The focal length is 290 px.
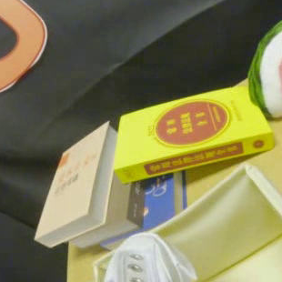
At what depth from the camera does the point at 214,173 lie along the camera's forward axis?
19.00 inches

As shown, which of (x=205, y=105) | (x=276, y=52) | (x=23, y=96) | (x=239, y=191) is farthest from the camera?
(x=23, y=96)

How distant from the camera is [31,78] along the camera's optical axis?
27.52 inches

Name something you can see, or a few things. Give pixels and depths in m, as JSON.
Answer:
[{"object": "yellow book", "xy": [192, 133], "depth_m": 0.478}, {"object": "beige book", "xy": [76, 187], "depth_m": 0.513}]

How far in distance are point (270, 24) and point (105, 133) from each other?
507 millimetres

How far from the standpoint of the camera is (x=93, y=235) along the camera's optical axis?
1.590 feet

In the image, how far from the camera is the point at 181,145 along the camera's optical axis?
46.4 centimetres

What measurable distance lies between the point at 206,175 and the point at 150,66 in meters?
0.354

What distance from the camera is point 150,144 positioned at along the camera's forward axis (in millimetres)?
493

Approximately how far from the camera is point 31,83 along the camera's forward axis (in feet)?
2.315

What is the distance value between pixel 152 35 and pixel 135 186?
0.410 meters

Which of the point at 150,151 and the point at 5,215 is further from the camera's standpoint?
the point at 5,215

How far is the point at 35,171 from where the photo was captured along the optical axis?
831 millimetres

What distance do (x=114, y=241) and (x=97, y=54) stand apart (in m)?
0.485

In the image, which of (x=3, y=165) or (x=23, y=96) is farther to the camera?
(x=3, y=165)

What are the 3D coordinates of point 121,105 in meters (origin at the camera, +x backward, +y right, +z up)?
(-0.743, -0.051, 0.103)

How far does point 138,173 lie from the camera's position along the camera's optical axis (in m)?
0.485

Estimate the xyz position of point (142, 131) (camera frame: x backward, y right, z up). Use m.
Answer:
(-0.527, 0.002, 0.020)
